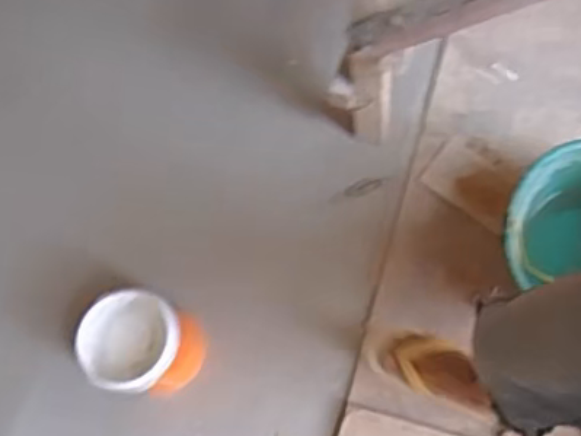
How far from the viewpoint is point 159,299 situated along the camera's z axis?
1421 mm

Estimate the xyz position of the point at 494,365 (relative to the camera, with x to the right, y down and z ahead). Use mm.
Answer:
(221, 161, 868)

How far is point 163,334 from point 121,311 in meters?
0.076

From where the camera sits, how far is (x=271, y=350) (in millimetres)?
1487

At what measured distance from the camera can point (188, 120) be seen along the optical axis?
5.028 feet

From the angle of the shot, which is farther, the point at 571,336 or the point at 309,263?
the point at 309,263

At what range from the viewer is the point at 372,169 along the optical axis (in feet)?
5.007

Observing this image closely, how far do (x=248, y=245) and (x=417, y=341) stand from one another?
37.7 centimetres

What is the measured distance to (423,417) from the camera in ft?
4.448

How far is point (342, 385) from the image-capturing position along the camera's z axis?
4.782 feet

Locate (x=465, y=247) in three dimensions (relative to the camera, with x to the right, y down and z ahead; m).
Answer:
(0.313, 0.053, 1.440)

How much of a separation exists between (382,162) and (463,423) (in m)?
0.496

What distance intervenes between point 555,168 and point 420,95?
44.3cm

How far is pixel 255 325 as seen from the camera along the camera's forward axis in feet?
4.914

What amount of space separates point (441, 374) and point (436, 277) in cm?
19.9

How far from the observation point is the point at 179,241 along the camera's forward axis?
1.509 metres

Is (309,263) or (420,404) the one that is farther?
(309,263)

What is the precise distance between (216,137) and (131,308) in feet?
1.115

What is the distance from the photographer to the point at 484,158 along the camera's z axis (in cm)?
146.9

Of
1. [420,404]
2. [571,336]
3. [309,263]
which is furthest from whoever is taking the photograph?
[309,263]

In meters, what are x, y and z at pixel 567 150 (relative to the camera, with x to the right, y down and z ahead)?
(0.430, -0.105, 1.224)

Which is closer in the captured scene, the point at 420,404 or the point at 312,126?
the point at 420,404

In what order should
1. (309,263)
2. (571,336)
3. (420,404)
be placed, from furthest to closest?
1. (309,263)
2. (420,404)
3. (571,336)
